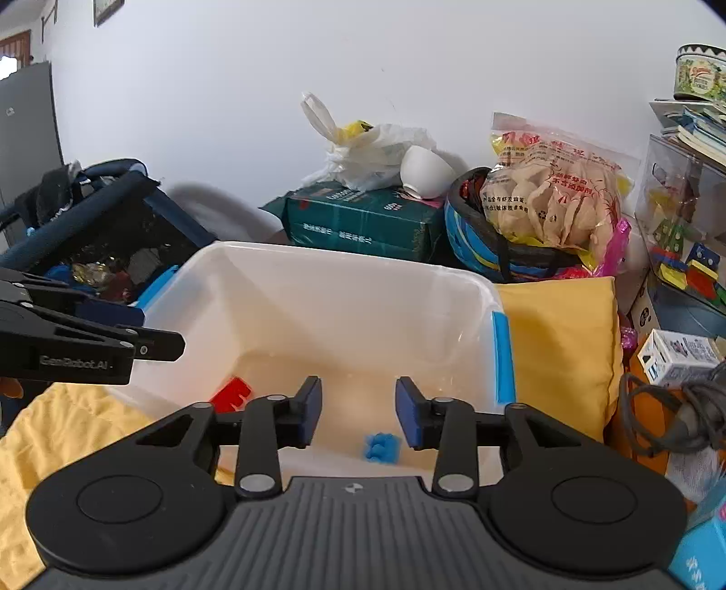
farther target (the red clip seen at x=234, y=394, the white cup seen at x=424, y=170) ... The white cup
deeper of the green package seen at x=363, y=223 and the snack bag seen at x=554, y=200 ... The green package
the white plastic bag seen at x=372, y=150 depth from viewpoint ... 55.4cm
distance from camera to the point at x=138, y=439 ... 6.4cm
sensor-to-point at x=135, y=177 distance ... 61.7cm
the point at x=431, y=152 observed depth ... 52.9cm
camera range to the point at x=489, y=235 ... 45.0cm
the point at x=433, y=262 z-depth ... 54.3cm
